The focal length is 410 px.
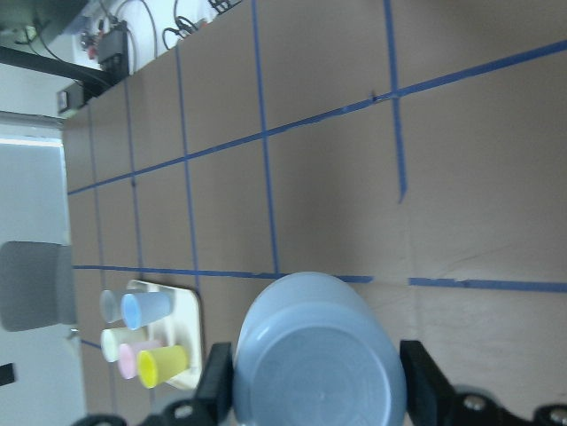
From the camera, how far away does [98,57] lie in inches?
45.38

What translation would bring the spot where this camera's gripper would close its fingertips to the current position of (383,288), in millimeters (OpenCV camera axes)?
(114, 44, 383)

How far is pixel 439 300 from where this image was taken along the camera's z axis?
19.31 inches

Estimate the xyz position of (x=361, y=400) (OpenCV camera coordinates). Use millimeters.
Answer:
(25, 64, 138)

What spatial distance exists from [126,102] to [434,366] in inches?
41.26

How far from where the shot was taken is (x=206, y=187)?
0.803 meters

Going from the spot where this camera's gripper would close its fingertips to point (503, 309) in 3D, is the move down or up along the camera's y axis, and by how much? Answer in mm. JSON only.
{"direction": "down", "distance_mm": 47}

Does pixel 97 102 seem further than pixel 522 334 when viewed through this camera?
Yes

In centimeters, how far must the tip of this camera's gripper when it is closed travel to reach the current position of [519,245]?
35.5

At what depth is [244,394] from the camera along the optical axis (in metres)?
0.139

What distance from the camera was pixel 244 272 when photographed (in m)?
0.740

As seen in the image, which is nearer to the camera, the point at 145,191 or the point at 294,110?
the point at 294,110

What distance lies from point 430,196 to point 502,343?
0.179 metres

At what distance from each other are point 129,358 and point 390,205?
692 millimetres

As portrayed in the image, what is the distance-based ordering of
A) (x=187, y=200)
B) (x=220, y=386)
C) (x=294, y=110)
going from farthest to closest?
1. (x=187, y=200)
2. (x=294, y=110)
3. (x=220, y=386)

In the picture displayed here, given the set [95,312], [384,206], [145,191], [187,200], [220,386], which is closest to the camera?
[220,386]

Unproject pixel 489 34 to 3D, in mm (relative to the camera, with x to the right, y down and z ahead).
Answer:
(216, -190, 439)

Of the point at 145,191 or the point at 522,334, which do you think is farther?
the point at 145,191

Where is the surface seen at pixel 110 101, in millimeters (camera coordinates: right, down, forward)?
(-474, -288, 1086)

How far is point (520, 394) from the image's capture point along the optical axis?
434mm

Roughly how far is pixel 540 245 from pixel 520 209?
1.63 inches

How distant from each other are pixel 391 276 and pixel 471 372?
14.1cm

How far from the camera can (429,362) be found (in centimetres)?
13.5

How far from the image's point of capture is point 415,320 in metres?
0.513

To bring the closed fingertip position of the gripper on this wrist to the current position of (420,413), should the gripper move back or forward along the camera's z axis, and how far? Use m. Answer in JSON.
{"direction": "back", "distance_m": 0.028}

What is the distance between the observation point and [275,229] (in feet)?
2.223

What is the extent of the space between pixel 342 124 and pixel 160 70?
0.520 meters
